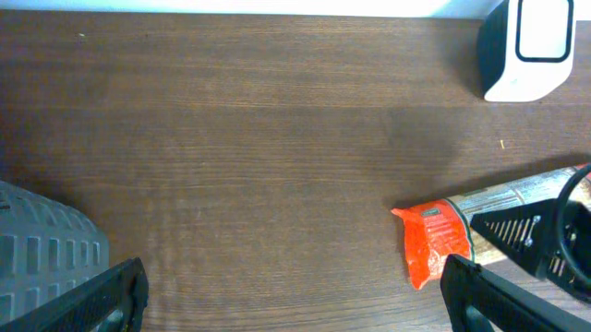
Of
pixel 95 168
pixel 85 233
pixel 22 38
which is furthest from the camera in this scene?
pixel 22 38

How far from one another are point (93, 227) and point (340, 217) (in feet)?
0.92

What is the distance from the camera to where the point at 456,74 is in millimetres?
435

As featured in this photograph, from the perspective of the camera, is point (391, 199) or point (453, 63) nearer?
point (391, 199)

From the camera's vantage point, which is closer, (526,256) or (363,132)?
(526,256)

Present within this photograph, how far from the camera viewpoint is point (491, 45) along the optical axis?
41.0 cm

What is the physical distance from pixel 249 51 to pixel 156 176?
21.1cm

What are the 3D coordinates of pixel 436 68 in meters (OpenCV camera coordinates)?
(0.203, -0.143, 0.435)

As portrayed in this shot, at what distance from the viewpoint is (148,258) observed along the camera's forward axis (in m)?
0.34

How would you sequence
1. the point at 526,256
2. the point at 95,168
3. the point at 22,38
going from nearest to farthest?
the point at 526,256, the point at 95,168, the point at 22,38

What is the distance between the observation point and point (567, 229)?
0.24 metres

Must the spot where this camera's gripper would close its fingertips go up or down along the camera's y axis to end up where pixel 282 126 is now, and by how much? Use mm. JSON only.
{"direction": "up", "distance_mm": 86}

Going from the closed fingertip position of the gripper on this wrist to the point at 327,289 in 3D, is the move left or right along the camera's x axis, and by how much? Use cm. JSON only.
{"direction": "right", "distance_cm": 3.6}

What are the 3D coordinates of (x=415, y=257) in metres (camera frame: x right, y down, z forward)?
(0.138, 0.106, 0.349)

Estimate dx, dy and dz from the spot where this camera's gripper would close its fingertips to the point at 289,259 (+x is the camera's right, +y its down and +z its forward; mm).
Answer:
(-8, 76, 258)

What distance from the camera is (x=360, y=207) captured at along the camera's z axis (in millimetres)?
375

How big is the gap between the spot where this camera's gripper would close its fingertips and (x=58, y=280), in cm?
23.8

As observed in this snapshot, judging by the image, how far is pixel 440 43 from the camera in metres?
0.45

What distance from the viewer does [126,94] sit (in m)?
0.39

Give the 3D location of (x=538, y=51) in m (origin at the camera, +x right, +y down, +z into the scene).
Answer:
(0.302, -0.145, 0.371)

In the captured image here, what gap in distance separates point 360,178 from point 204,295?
232 millimetres

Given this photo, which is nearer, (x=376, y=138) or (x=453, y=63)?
(x=376, y=138)

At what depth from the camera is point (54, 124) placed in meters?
0.37

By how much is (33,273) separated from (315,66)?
36.8 cm

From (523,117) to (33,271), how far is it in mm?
569

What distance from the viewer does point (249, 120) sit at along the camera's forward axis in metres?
0.39

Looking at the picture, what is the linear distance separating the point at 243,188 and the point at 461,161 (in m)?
0.29
